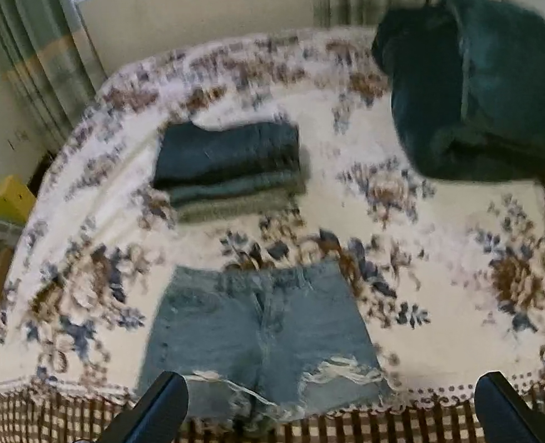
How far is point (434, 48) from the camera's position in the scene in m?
0.77

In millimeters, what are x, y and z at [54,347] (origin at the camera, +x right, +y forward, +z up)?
(-536, 656, -265)

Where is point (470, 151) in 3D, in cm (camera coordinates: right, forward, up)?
(45.9, 70.7, 18.4)

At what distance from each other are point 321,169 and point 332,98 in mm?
332

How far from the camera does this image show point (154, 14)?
61.71 inches

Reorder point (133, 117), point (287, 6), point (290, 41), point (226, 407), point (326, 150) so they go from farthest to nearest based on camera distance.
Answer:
1. point (287, 6)
2. point (290, 41)
3. point (133, 117)
4. point (326, 150)
5. point (226, 407)

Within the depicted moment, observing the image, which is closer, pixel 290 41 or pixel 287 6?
pixel 290 41

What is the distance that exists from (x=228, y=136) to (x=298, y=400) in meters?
0.56

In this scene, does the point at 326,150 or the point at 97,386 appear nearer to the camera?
the point at 97,386

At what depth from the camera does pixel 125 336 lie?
64.5 centimetres

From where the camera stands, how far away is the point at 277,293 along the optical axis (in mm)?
649

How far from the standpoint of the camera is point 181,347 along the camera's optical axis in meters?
0.60

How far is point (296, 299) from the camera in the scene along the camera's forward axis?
63.3 centimetres

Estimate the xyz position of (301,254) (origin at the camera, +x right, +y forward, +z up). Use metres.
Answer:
(0.059, 0.706, -0.069)

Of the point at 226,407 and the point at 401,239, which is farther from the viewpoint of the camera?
the point at 401,239

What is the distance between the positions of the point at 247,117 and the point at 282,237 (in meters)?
0.48

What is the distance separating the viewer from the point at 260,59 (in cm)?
128.8

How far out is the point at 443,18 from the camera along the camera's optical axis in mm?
806

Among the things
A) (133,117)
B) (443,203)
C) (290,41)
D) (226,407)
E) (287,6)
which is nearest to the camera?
(226,407)

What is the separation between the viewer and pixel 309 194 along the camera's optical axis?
2.667ft

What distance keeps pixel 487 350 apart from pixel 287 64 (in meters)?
1.17

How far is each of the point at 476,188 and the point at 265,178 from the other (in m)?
0.53

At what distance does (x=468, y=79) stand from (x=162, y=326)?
2.799 feet
